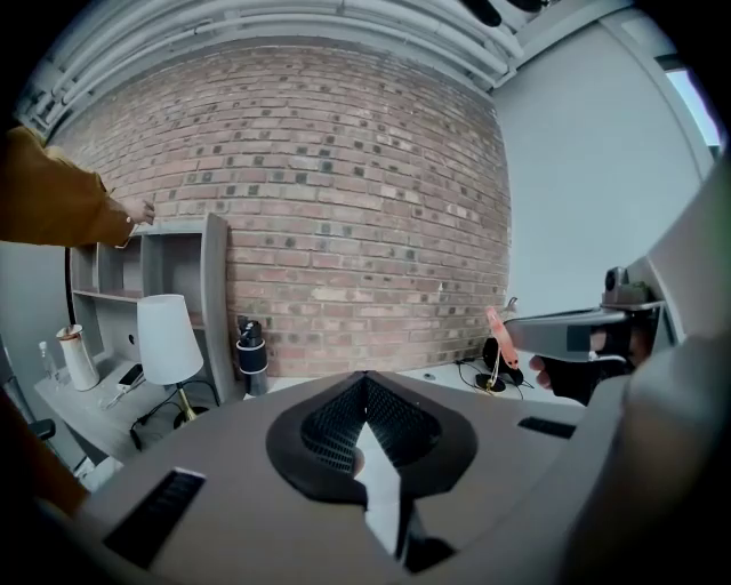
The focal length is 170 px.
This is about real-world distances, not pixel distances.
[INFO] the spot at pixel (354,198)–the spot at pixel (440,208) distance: 0.37 meters
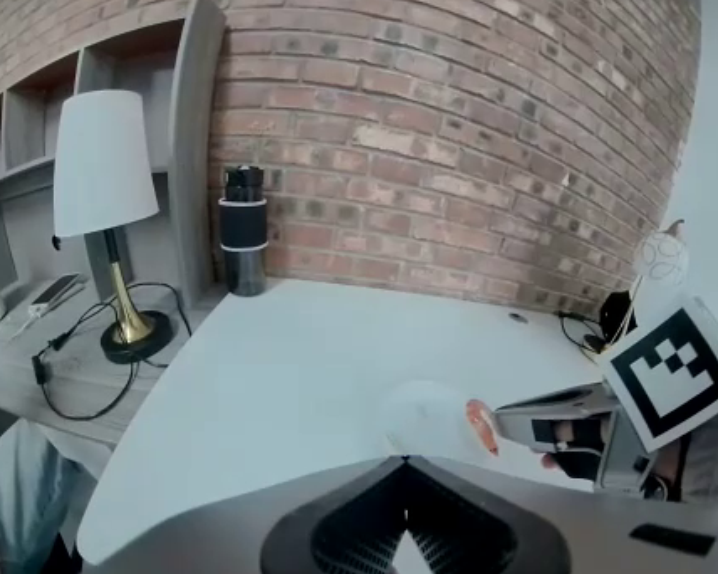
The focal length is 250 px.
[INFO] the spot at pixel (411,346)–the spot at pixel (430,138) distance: 0.44 meters
